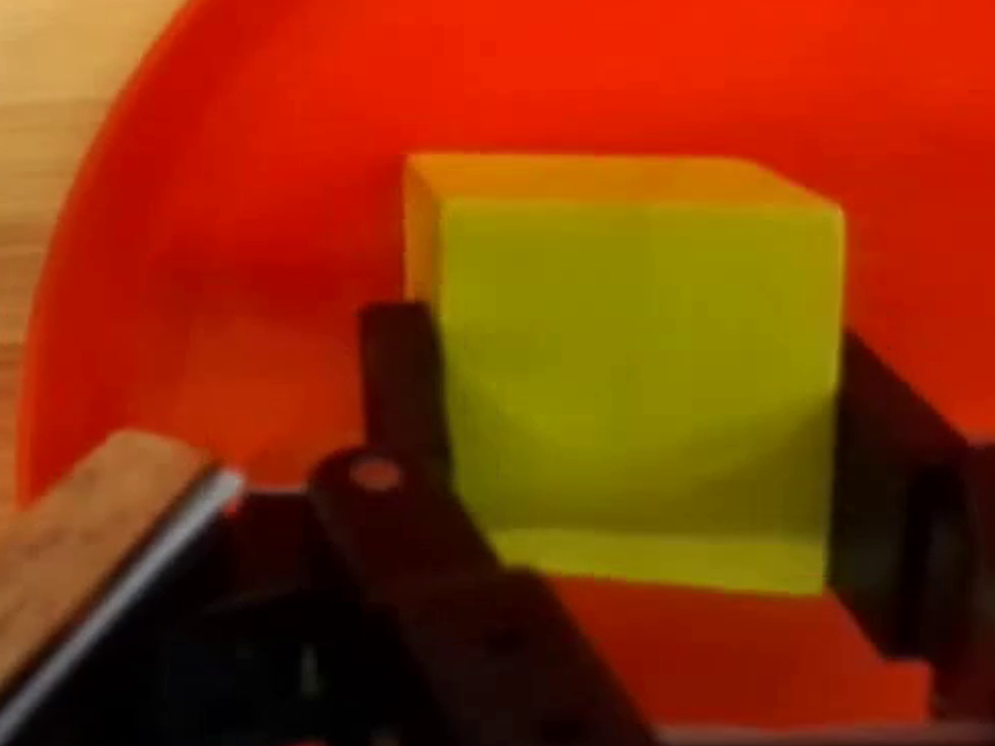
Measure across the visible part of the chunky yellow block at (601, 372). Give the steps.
True size ≈ 3.9 cm
Edge pixels: (447, 370), (837, 377)
Apparent size = √((837 − 447)² + (377 − 370)²) = 390 px
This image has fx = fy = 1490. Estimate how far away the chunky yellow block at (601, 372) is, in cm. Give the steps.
Distance from the camera = focal length × true size / apparent size = 1490 × 3.9 / 390 = 14.9 cm
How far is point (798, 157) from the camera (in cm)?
18.1
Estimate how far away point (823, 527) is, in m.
0.15
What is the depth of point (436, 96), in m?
0.18
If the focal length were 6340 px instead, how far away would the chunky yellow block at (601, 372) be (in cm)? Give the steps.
Distance from the camera = focal length × true size / apparent size = 6340 × 3.9 / 390 = 63.4 cm
